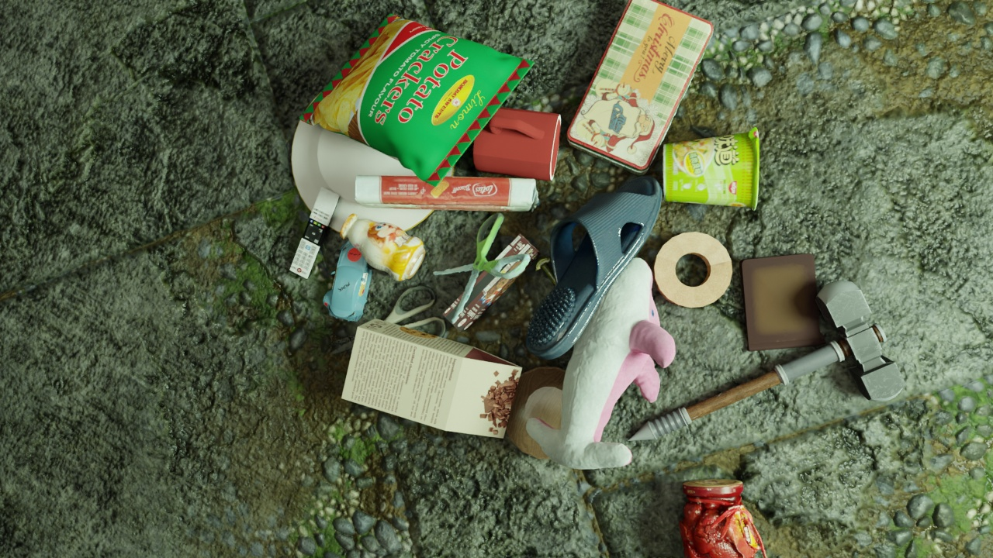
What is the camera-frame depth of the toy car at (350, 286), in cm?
95.0
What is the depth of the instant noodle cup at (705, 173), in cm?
86.5
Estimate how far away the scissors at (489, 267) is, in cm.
88.7
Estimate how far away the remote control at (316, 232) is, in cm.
95.6
